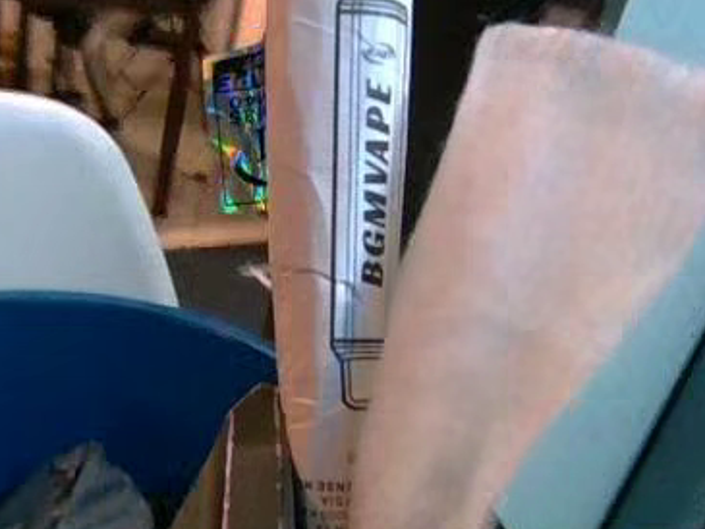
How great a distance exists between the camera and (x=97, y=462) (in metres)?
0.482

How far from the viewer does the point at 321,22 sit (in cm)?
7.4

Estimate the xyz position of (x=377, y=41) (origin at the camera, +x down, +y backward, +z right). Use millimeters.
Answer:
(-21, -75, 2)

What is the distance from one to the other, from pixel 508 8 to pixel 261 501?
53.8 centimetres

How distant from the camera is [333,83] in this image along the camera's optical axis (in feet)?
0.244

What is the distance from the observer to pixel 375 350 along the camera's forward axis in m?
0.078

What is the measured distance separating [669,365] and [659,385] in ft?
0.075

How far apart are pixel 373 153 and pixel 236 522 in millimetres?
37

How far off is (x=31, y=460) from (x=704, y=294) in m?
0.642

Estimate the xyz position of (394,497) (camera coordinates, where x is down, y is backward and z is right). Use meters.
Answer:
(0.021, -0.071, 0.004)

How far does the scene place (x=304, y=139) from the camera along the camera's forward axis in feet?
0.247

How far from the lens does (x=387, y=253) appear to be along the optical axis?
0.078 m

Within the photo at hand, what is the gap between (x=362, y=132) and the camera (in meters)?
0.075

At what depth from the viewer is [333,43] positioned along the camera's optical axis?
0.242 ft

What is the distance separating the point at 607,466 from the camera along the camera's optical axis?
2.709 feet

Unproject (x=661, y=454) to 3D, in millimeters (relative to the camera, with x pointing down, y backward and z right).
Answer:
(221, -938, 355)
